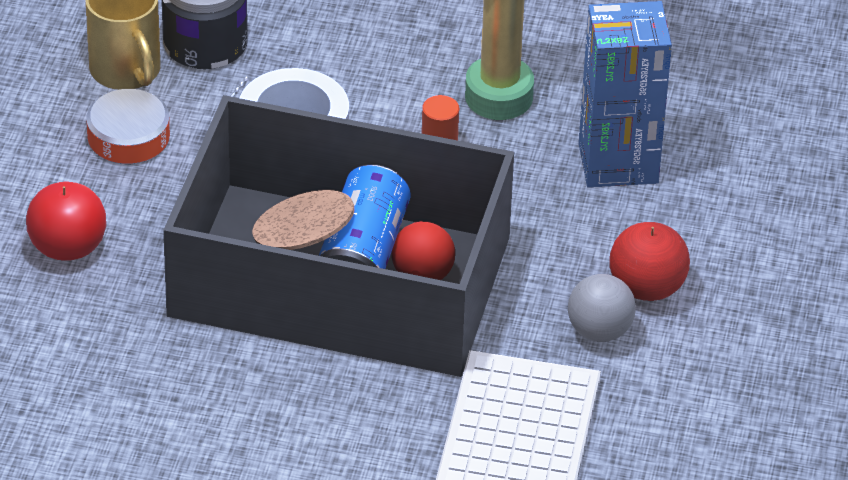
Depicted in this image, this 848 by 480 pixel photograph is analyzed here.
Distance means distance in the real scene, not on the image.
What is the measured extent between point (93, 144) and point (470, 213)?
1.317 feet

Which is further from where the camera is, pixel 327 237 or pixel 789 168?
pixel 789 168

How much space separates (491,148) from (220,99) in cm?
36.0

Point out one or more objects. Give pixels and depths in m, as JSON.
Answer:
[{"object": "mug", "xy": [123, 42], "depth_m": 3.769}, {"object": "can", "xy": [128, 126], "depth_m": 3.726}]

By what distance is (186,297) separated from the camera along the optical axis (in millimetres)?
3557

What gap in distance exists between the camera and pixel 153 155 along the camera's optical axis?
3.736 meters

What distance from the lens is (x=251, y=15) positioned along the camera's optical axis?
3.905 meters

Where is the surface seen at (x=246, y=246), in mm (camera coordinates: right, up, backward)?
(-170, -6, -3486)

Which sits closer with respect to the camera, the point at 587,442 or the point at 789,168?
the point at 587,442

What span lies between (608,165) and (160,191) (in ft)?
1.503

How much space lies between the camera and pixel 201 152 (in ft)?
11.737

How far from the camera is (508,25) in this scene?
3.719m

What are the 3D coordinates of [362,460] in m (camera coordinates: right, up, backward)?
(-0.058, -0.210, -3.455)

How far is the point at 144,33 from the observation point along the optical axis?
377.2 cm

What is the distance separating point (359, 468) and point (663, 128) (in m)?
0.504

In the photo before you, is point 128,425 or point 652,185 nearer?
point 128,425

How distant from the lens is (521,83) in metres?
3.786

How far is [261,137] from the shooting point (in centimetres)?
365.4
